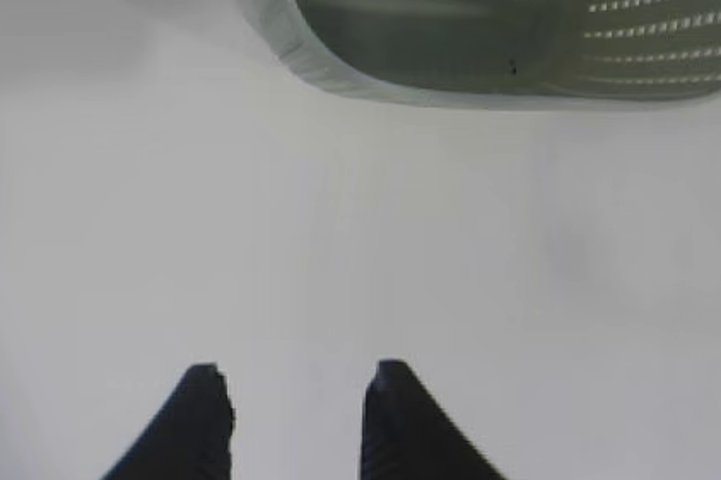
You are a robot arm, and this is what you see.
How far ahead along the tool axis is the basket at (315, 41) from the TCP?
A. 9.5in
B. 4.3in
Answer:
B. 4.3in
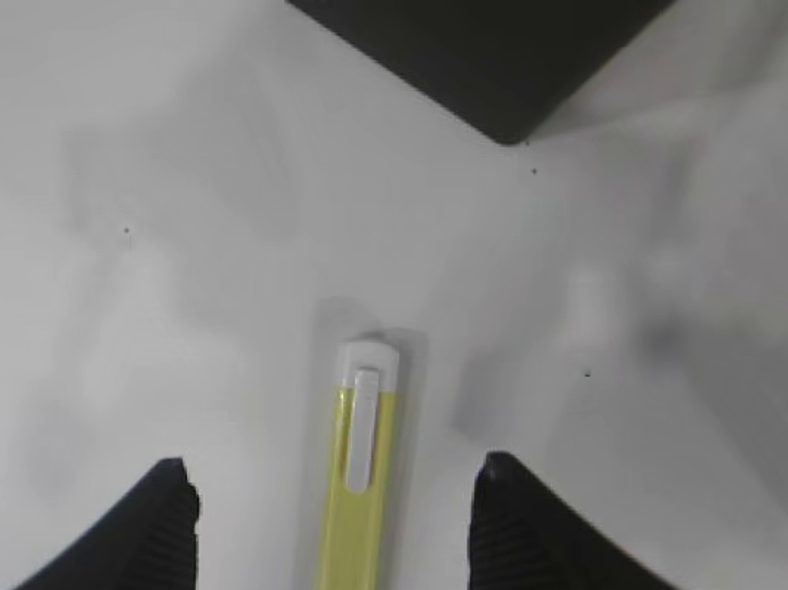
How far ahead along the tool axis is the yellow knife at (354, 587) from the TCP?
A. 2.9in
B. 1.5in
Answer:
B. 1.5in
